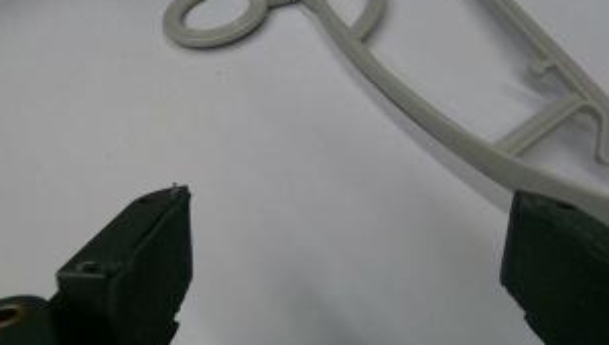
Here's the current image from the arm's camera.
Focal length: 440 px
Of the pair pixel [352, 333] and pixel [37, 252], the one farther out is pixel [37, 252].
The distance between the lens and pixel [337, 126] is 21.3 centimetres.
Comparing pixel [134, 321] and pixel [368, 189], the more distant object is pixel [368, 189].
In the real scene, pixel [37, 252] and pixel [134, 321] are separated by 14.6 centimetres, point to point.
Ranking pixel [522, 149] and pixel [86, 15] by depth, the farther comes out as pixel [86, 15].
